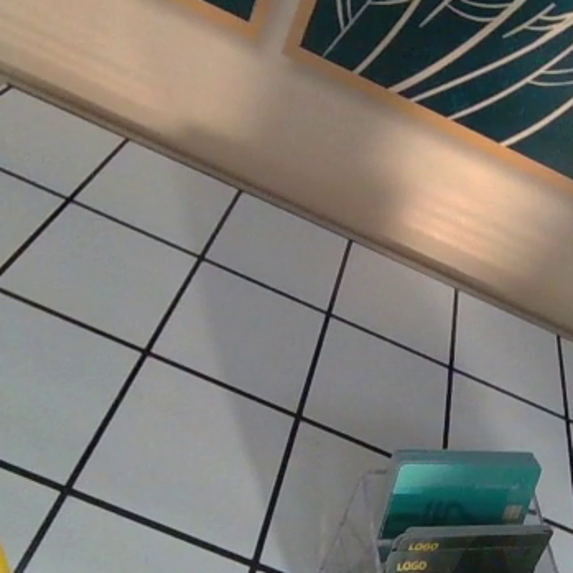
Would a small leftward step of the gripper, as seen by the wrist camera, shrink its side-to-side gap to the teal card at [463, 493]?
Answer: no
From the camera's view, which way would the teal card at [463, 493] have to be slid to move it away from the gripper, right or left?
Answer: right
